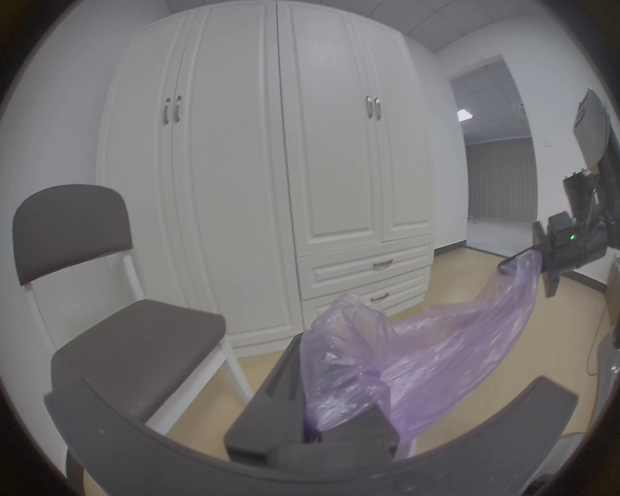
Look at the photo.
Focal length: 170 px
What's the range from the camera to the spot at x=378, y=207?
26.8 inches

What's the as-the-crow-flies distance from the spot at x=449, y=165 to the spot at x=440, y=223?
28.2 inches

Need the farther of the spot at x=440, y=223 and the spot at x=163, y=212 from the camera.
the spot at x=440, y=223

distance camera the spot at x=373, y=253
28.2 inches

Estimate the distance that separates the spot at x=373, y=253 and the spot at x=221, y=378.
33.8 inches

